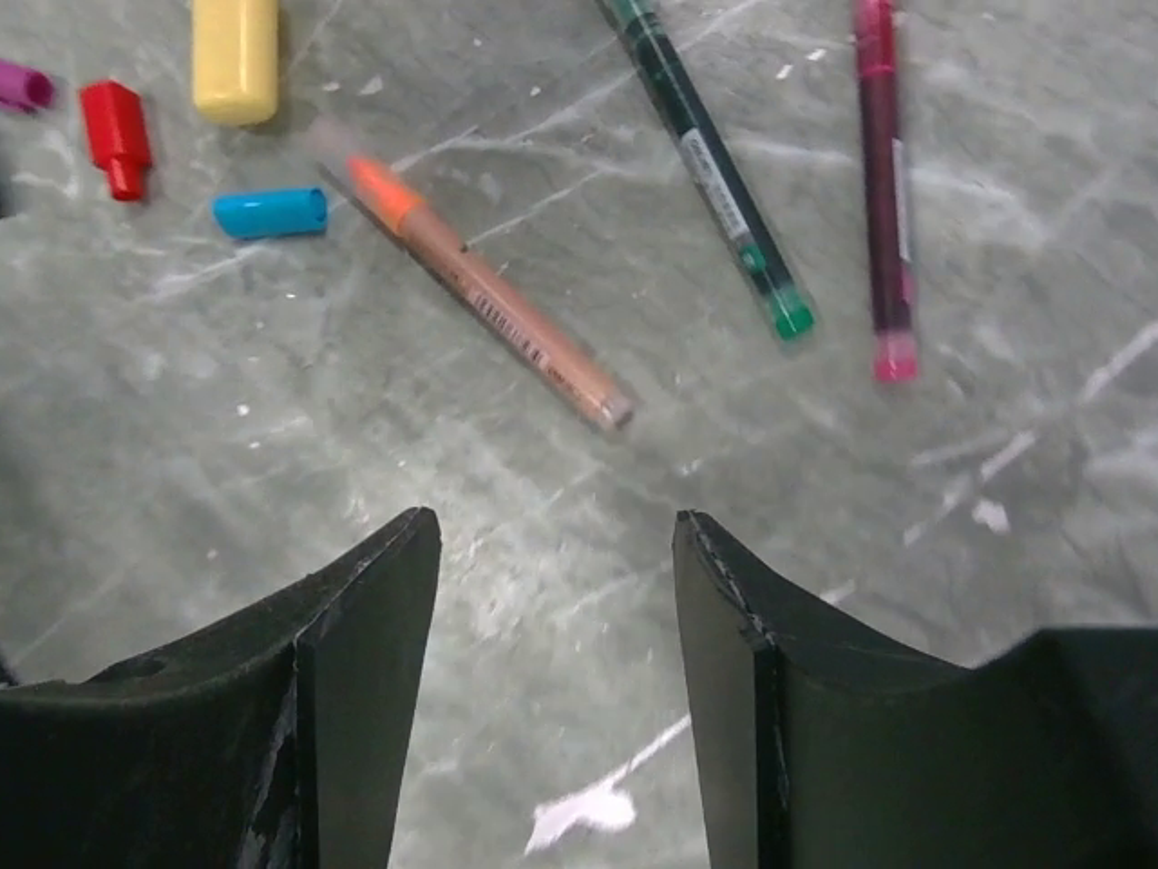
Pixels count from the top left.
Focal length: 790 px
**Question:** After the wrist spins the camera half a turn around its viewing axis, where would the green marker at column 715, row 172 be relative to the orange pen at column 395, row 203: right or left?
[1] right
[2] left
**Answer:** 2

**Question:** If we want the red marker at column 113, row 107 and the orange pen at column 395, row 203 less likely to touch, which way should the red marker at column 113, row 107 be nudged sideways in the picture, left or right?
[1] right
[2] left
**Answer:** 2

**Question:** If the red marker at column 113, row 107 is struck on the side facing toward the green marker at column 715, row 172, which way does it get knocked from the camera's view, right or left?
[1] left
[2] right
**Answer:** 1

